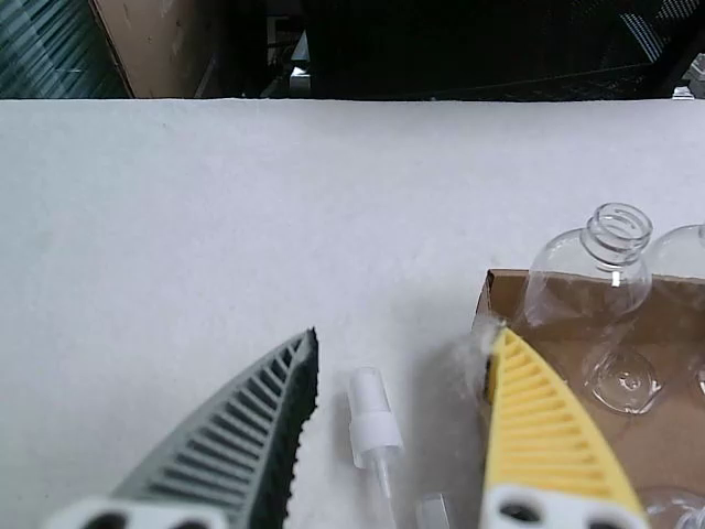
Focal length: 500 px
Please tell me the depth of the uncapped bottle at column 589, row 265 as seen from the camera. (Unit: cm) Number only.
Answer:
17.0
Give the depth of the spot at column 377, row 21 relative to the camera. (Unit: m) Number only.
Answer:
0.506
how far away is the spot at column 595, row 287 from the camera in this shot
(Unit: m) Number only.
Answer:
0.167
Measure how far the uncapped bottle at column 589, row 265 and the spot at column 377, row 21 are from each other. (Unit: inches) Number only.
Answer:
16.4
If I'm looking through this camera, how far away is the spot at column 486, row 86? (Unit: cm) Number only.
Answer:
56.3
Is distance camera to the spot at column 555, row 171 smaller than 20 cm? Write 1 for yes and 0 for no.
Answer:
0
